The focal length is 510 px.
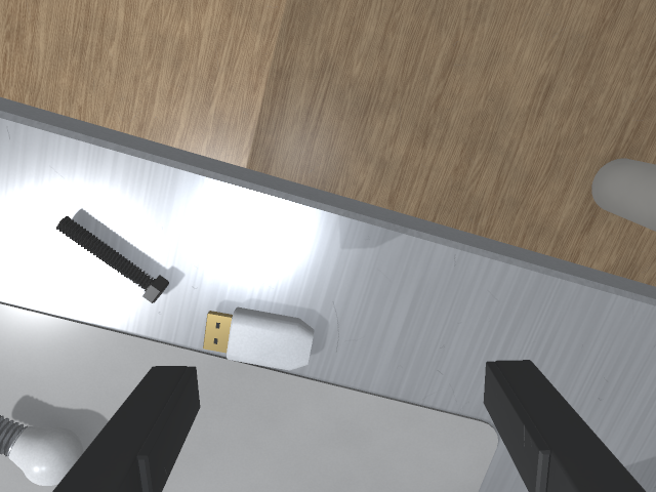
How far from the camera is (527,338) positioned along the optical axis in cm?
18.6

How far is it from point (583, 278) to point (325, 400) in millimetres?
104

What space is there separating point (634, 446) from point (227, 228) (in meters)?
0.177

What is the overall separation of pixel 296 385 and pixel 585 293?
0.361 ft

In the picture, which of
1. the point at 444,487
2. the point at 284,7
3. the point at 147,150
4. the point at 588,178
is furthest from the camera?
the point at 588,178

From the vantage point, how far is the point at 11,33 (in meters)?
0.801

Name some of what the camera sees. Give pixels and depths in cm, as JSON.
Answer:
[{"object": "bulb", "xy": [40, 450], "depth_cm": 18.3}, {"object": "plug", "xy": [259, 338], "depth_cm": 17.8}, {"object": "bolt", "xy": [113, 258], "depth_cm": 17.4}]

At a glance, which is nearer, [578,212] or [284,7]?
[284,7]

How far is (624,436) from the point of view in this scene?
19.6cm

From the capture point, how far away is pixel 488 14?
0.778 metres

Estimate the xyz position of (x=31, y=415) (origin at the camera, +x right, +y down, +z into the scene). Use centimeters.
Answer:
(-11.6, 6.6, 19.9)

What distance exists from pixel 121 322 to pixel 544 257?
163 mm

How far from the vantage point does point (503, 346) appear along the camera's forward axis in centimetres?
18.7

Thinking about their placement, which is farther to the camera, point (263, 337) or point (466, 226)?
point (466, 226)

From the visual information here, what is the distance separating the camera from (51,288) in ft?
0.607

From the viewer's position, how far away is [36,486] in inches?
8.19

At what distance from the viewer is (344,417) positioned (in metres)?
0.196

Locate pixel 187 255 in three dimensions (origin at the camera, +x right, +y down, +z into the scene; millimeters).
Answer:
(-50, 3, 180)
